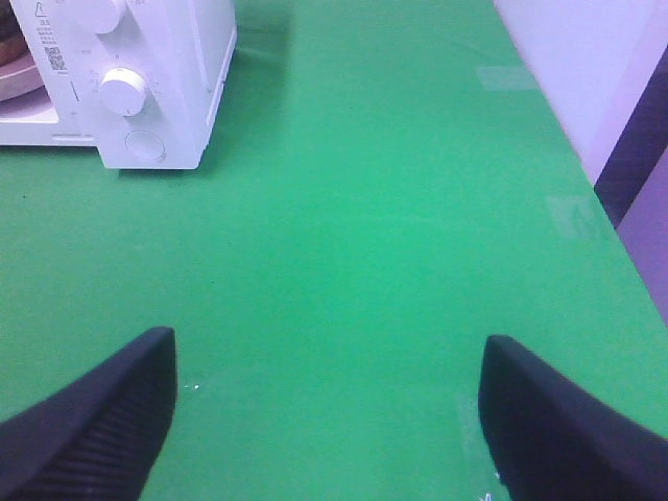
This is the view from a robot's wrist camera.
For the microwave seen at column 167, row 62, give the up-or-down offset from the gripper's boresight in the wrist image.
4.8cm up
